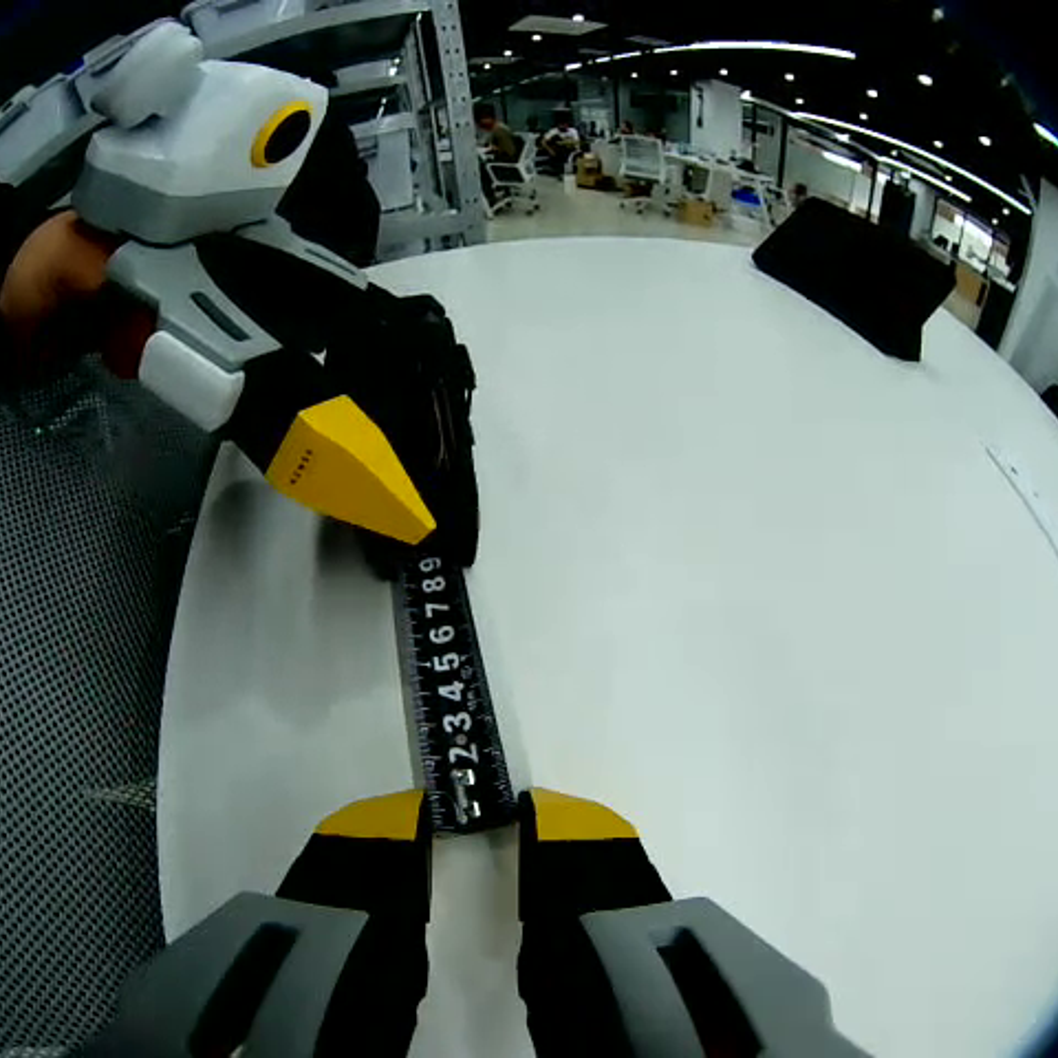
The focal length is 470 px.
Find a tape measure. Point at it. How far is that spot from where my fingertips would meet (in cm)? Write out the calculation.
Where the fingertips would meet: pixel (491, 771), depth: about 12.5 cm
Tape measure: pixel (468, 792), depth: about 10.5 cm
Forward = object depth - fingertip depth = 10.5 - 12.5 = -2.0 cm
Right of the fingertips: about -0.6 cm
Down from the fingertips: about -0.4 cm
Distance = sqrt(forward^2 + right^2 + down^2) = sqrt((-2.0)^2 + (-0.6)^2 + (-0.4)^2) = 2.1 cm
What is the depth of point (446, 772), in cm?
10.8
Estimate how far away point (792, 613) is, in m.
0.15
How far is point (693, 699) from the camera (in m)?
0.14
